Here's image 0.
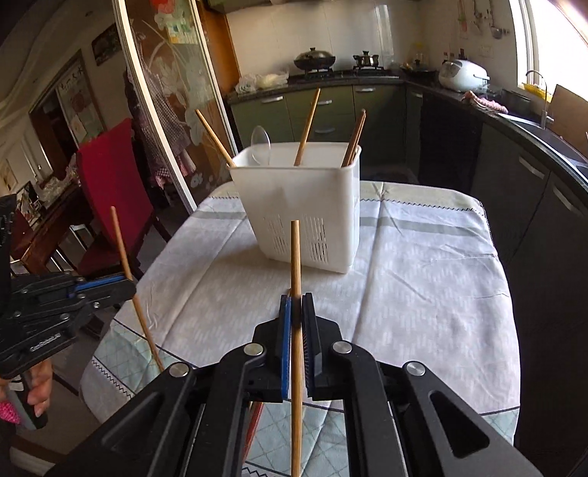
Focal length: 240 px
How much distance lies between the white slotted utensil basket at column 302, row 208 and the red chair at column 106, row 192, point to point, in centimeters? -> approx. 99.8 cm
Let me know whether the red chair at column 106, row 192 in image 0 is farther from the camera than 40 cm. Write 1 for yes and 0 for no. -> 1
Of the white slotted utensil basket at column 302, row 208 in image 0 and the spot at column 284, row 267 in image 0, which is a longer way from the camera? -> the spot at column 284, row 267 in image 0
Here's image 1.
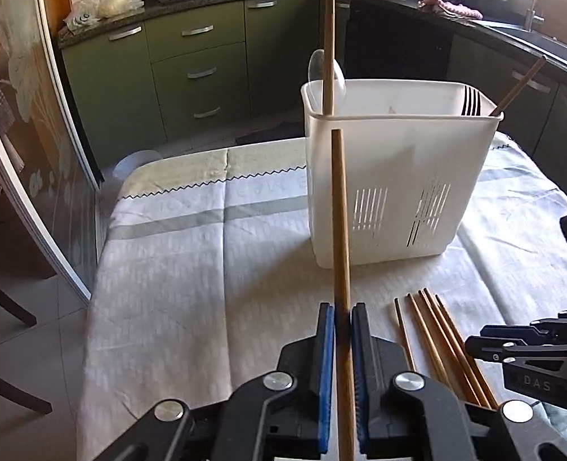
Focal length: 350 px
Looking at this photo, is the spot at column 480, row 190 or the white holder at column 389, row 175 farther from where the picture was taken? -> the spot at column 480, row 190
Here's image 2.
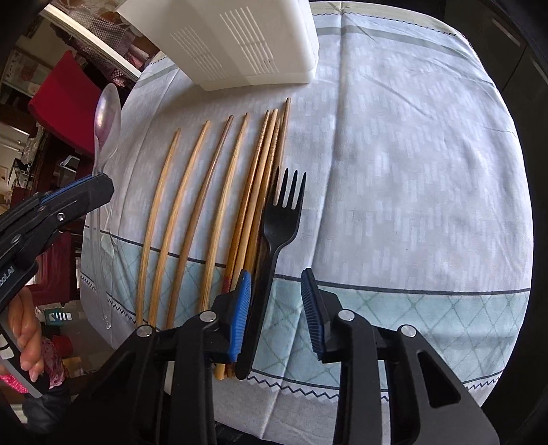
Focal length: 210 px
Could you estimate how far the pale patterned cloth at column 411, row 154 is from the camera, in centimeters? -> approx. 12.9 cm
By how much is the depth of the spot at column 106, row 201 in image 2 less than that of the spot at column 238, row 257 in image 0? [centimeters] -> 26.9 cm
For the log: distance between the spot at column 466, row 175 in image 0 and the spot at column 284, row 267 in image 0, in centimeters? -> approx. 104.4 cm
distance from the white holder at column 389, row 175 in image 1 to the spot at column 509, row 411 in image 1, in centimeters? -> approx. 19.9 cm
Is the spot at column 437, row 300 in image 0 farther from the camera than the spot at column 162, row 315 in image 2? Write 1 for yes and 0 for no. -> 1
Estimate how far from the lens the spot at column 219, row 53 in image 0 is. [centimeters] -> approx. 136.9 cm
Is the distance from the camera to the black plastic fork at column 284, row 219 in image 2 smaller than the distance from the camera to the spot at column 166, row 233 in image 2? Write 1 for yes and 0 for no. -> 1
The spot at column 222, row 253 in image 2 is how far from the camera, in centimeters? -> approx. 16.4 cm
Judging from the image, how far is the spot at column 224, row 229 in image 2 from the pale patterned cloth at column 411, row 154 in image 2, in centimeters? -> approx. 15.9 cm
